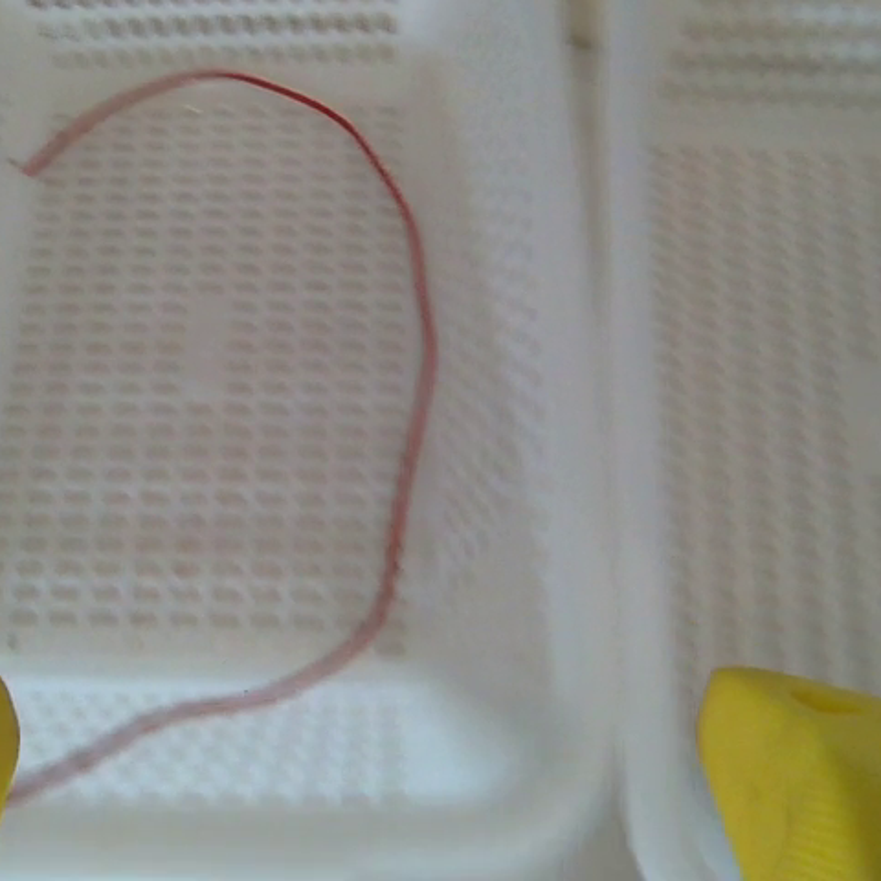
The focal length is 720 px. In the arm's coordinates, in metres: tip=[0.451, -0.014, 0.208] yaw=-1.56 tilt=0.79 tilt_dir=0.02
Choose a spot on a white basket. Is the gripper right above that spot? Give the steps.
White basket: pixel (83, 412)
Spot straight below the gripper: (363, 701)
Offset right in the picture ≈ -0.117 m
Offset up in the picture ≈ 0.115 m
Picture right, in the arm's axes = (cos(yaw), sin(yaw)) = (cos(-1.56), sin(-1.56)) = (0.011, -1.000)
Picture up, in the arm's axes = (-sin(yaw), cos(yaw)) = (1.000, 0.011)
Move = offset right · picture right + offset up · picture up = -0.117 · (0.011, -1.000) + 0.115 · (1.000, 0.011) = (0.114, 0.118) m
New position = tip + move = (0.451, -0.014) + (0.114, 0.118) = (0.565, 0.104) m
Distance to move = √(0.114² + 0.118²) = 0.164 m
Lined up (within 0.02 m)? 0.164 ≥ 0.02, so no
